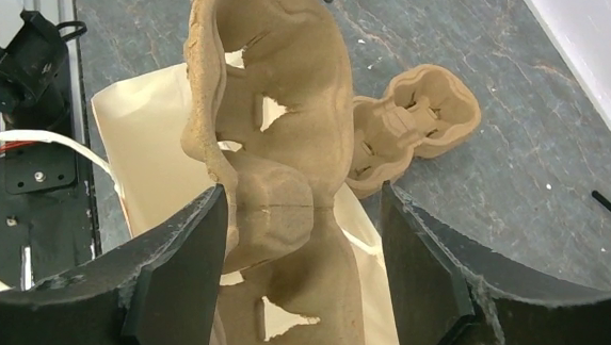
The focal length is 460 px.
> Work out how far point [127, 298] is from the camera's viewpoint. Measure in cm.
7.0 cm
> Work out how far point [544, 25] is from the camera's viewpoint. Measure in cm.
74.5 cm
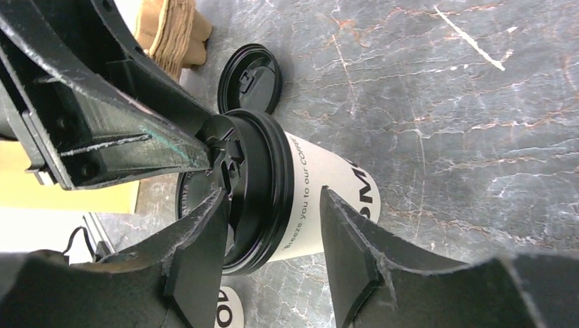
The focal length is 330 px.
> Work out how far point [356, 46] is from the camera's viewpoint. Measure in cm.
26.9 cm
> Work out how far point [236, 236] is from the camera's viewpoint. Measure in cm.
14.6 cm
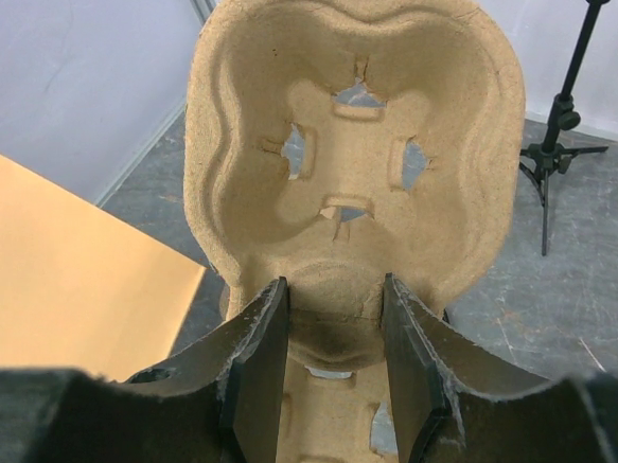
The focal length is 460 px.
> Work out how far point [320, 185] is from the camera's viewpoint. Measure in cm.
18.5 cm
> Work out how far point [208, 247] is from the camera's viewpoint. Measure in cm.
14.8 cm
